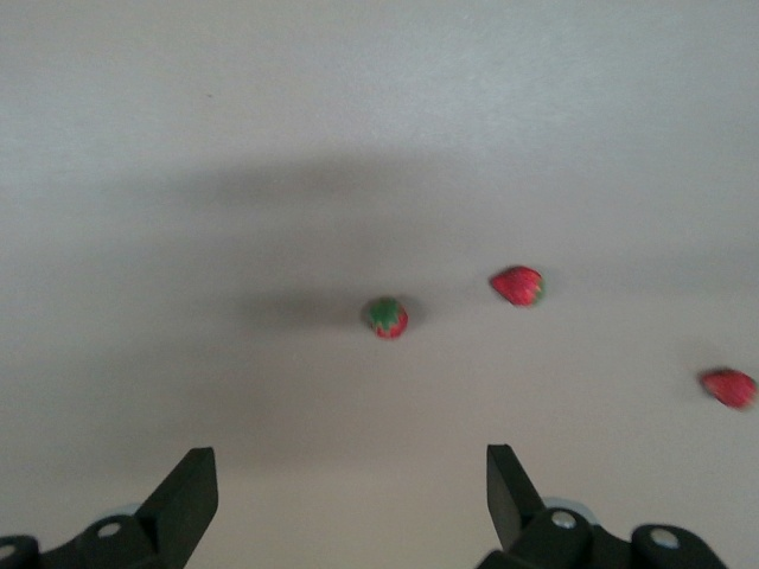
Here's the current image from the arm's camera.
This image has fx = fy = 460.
What width must the gripper clear to close on the strawberry near (520, 283)? Give it in m. Answer: About 0.040 m.
Distance of the strawberry near (520, 283) from the lens? Give it in m. Answer: About 0.355 m.
